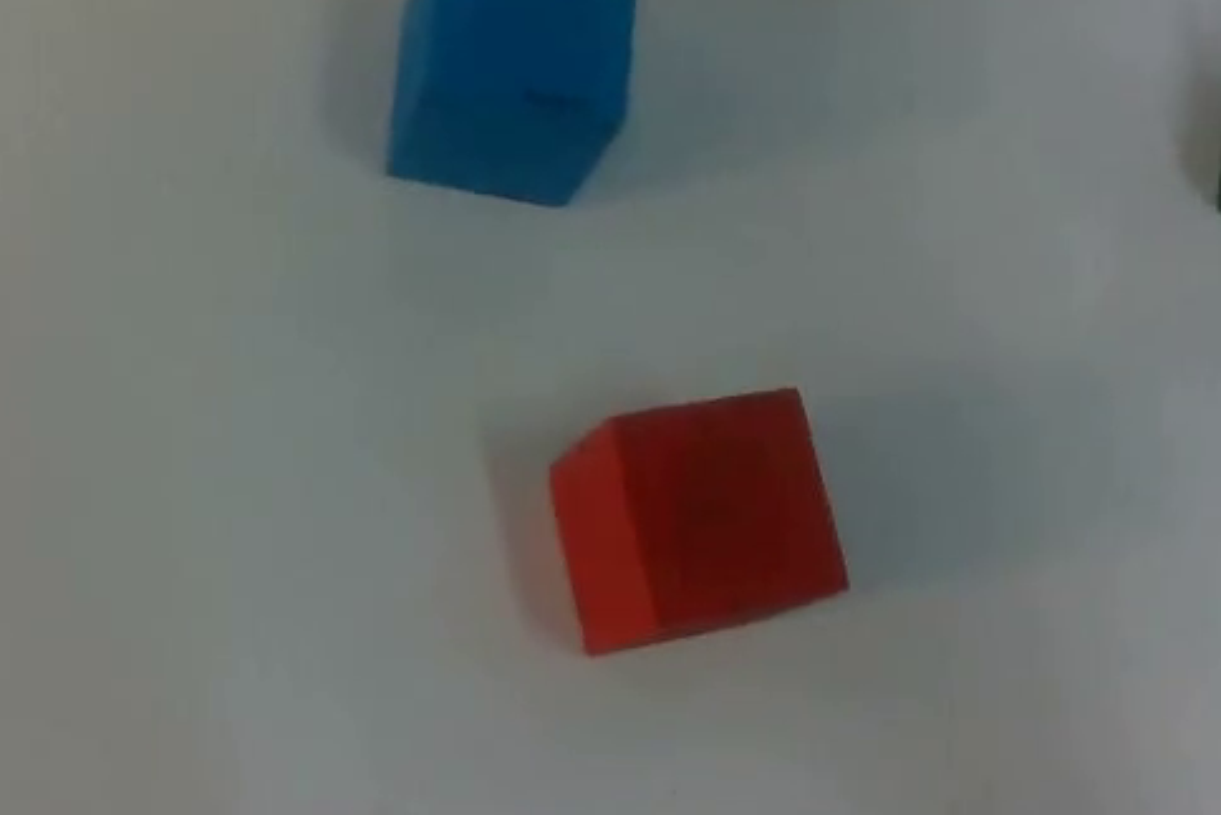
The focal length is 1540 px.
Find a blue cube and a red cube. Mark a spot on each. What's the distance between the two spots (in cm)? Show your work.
Blue cube: at (510, 56), depth: about 35.9 cm
Red cube: at (700, 518), depth: about 34.2 cm
Difference across the image: about 11.4 cm
Depth difference = 35.9 - 34.2 = 1.7 cm
Distance = sqrt(difference across the image^2 + depth difference^2) = sqrt(11.4^2 + 1.7^2) = 11.5 cm
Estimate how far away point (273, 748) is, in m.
0.355
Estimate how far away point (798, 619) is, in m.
0.392
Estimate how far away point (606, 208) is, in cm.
41.0
